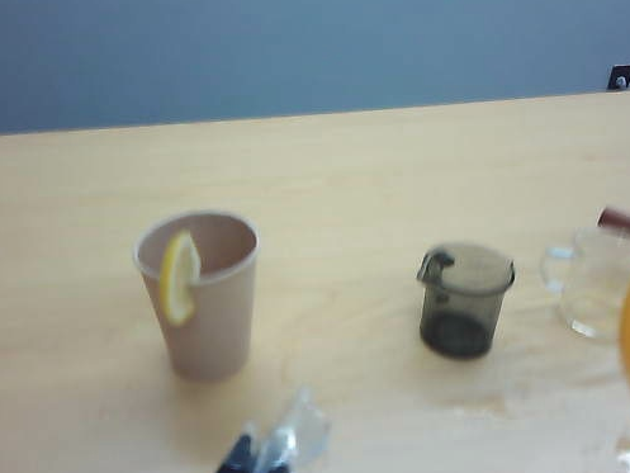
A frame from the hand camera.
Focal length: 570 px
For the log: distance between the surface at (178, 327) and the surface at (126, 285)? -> 136 mm
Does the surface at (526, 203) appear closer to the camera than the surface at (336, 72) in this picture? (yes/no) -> Yes
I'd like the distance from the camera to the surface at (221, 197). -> 581 mm
